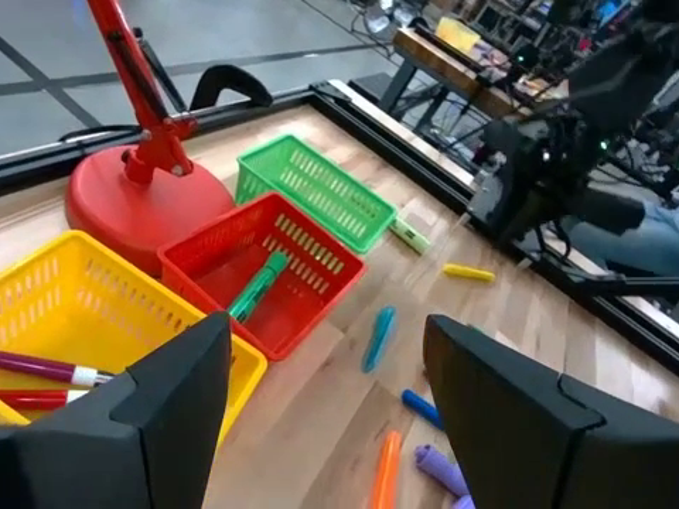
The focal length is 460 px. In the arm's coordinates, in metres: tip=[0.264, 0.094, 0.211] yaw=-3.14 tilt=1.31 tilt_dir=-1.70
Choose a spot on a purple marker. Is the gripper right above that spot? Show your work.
Purple marker: pixel (79, 375)
Going straight down, the gripper lands: below the picture
Offset right in the picture ≈ -0.068 m
Offset up in the picture ≈ 0.101 m
Picture right, in the arm's axes = (cos(yaw), sin(yaw)) = (cos(-3.14), sin(-3.14)) = (-1.000, -0.002)
Picture up, in the arm's axes = (-sin(yaw), cos(yaw)) = (0.002, -1.000)
Move = offset right · picture right + offset up · picture up = -0.068 · (-1.000, -0.002) + 0.101 · (0.002, -1.000) = (0.068, -0.101) m
Goal = tip + move = (0.264, 0.094) + (0.068, -0.101) = (0.332, -0.007) m
Length of the move = √(0.068² + (-0.101)²) = 0.122 m
Lined up (within 0.02 m)? 0.122 ≥ 0.02, so no
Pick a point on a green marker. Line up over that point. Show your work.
Green marker: pixel (265, 277)
Going straight down, the gripper lands: below the picture
Offset right in the picture ≈ 0.039 m
Offset up in the picture ≈ 0.231 m
Picture right, in the arm's axes = (cos(yaw), sin(yaw)) = (cos(-3.14), sin(-3.14)) = (-1.000, -0.002)
Picture up, in the arm's axes = (-sin(yaw), cos(yaw)) = (0.002, -1.000)
Move = offset right · picture right + offset up · picture up = 0.039 · (-1.000, -0.002) + 0.231 · (0.002, -1.000) = (-0.039, -0.231) m
Goal = tip + move = (0.264, 0.094) + (-0.039, -0.231) = (0.225, -0.137) m
Length of the move = √((-0.039)² + (-0.231)²) = 0.234 m
Lined up to begin with (within 0.02 m)? 0.234 ≥ 0.02, so no
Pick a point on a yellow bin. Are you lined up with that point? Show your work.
Yellow bin: pixel (72, 308)
Going straight down, the gripper lands: below the picture
Offset right in the picture ≈ -0.091 m
Offset up in the picture ≈ 0.152 m
Picture right, in the arm's axes = (cos(yaw), sin(yaw)) = (cos(-3.14), sin(-3.14)) = (-1.000, -0.002)
Picture up, in the arm's axes = (-sin(yaw), cos(yaw)) = (0.002, -1.000)
Move = offset right · picture right + offset up · picture up = -0.091 · (-1.000, -0.002) + 0.152 · (0.002, -1.000) = (0.091, -0.152) m
Goal = tip + move = (0.264, 0.094) + (0.091, -0.152) = (0.355, -0.058) m
Length of the move = √(0.091² + (-0.152)²) = 0.177 m
Lined up (within 0.02 m)? 0.177 ≥ 0.02, so no
